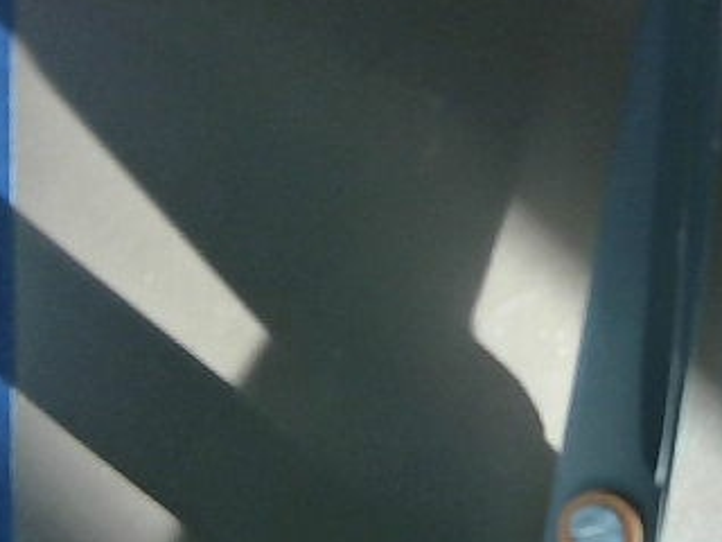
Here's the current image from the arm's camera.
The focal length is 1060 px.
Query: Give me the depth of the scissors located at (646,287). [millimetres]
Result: Roughly 120 mm
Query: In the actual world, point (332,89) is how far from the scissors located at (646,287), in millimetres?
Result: Roughly 47 mm
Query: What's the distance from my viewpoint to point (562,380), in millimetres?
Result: Roughly 133 mm
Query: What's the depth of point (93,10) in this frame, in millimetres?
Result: Roughly 143 mm
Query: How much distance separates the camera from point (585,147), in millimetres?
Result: Roughly 130 mm
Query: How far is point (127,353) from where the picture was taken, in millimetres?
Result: Roughly 147 mm
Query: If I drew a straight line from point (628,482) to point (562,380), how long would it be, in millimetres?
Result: Roughly 18 mm
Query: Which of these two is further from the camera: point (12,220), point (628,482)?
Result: Point (12,220)
